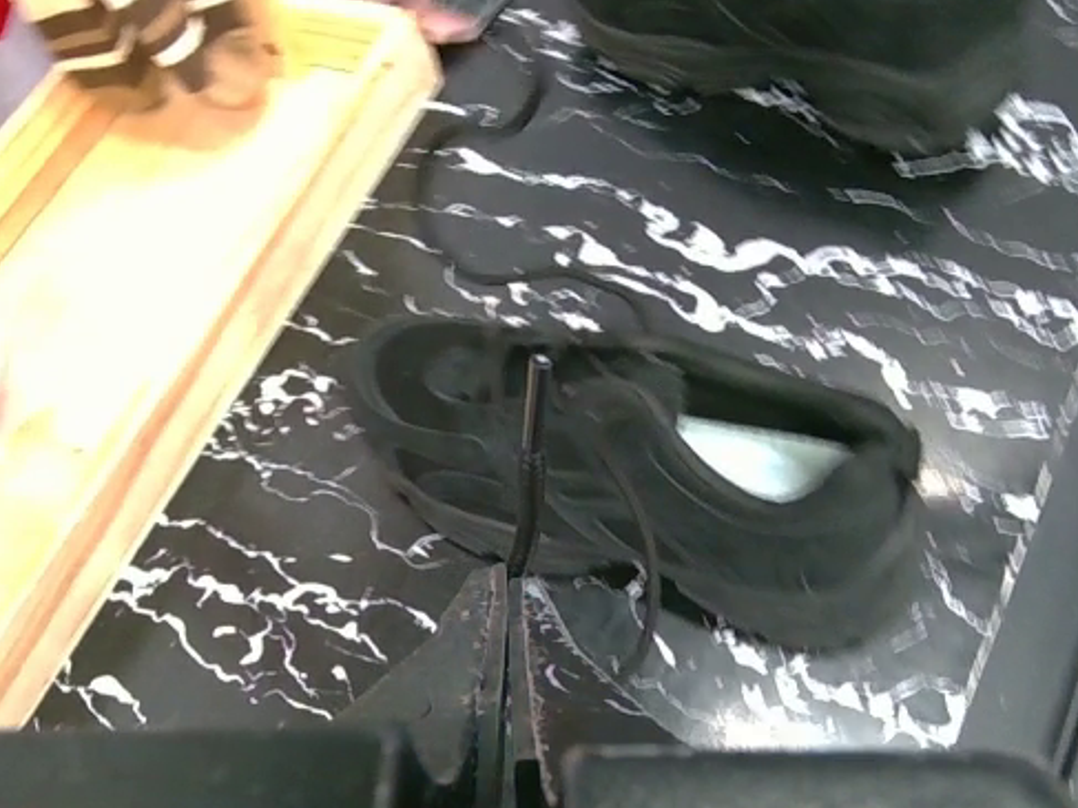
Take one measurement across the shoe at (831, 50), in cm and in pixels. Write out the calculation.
Real size ~ 24.0 cm
Opposite edges: (596, 50), (1021, 50)
Size in pixels = 1021 - 596 = 425 px
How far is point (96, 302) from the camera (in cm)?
54.1
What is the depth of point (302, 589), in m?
0.438
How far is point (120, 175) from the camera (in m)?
0.585
